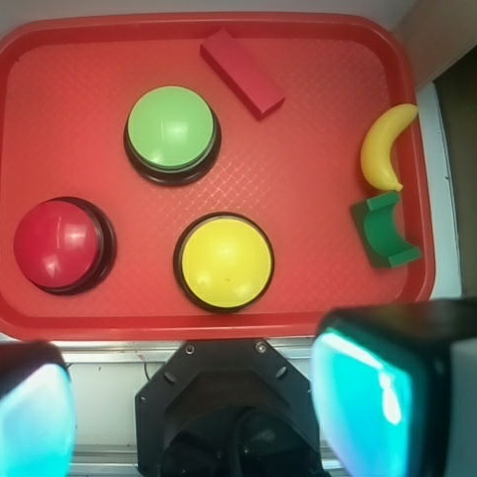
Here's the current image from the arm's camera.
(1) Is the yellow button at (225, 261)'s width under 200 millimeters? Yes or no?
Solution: yes
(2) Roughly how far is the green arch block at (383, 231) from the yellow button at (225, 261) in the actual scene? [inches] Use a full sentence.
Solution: Measured point to point, the green arch block at (383, 231) and the yellow button at (225, 261) are 5.7 inches apart.
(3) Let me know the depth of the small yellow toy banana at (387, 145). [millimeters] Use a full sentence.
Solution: From the lens, the small yellow toy banana at (387, 145) is about 277 millimeters away.
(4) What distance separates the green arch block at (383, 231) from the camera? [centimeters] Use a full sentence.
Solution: Along the camera's viewing axis, the green arch block at (383, 231) is 28.1 centimeters out.
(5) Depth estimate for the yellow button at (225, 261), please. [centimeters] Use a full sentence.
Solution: The yellow button at (225, 261) has a depth from the camera of 25.5 centimeters.
